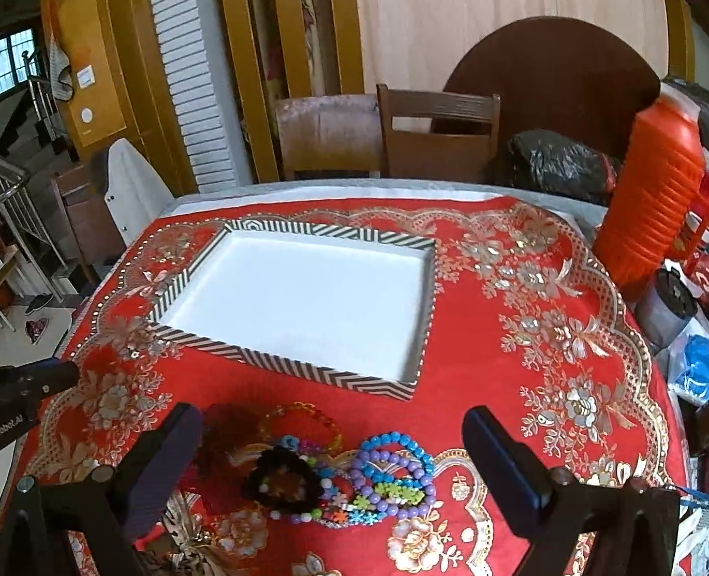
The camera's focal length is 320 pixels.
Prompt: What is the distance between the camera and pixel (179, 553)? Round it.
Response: Approximately 16 cm

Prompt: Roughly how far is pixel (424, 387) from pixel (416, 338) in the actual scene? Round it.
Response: Approximately 6 cm

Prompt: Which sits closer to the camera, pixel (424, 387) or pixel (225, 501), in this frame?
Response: Pixel (225, 501)

